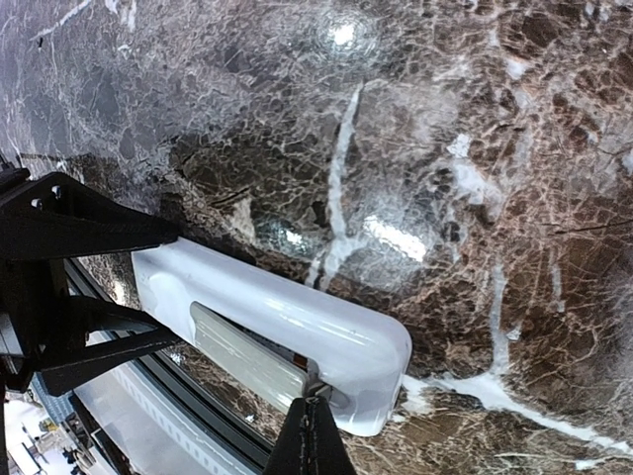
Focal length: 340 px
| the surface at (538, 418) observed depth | 8 cm. |
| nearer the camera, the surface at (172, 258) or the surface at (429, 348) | The surface at (429, 348). |
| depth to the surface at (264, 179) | 11 cm. |
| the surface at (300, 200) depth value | 11 cm. |
